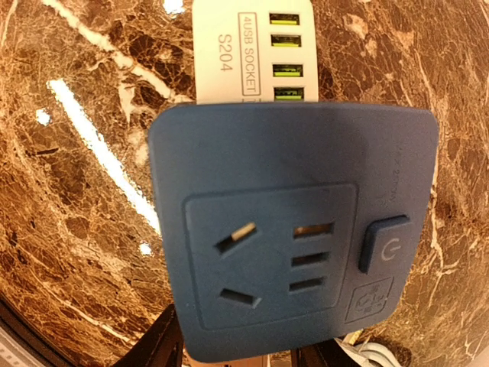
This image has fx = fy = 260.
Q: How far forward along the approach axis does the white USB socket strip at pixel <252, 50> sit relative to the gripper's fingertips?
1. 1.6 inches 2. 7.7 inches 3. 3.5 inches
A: 1
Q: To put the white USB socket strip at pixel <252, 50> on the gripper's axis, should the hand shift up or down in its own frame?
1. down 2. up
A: 2
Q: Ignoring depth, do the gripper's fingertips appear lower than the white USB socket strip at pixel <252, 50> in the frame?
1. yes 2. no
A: 1
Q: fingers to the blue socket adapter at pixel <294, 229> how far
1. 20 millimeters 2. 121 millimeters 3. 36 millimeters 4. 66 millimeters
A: 4
